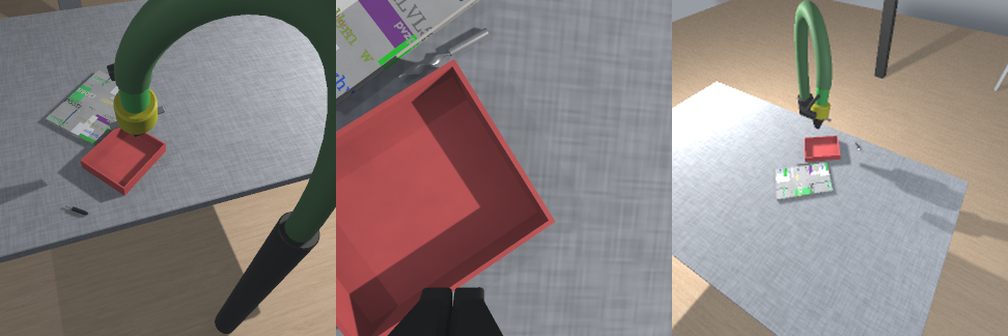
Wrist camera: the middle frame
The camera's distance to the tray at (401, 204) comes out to 21.1 centimetres.
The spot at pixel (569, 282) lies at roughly 24.4 centimetres from the camera.
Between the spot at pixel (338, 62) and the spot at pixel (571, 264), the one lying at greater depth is the spot at pixel (571, 264).
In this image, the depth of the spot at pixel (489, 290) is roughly 23.1 centimetres.
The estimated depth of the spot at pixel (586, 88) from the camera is 23.5 centimetres.
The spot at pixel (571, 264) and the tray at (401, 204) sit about 14.6 centimetres from each other.
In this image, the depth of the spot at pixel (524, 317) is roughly 23.9 centimetres.
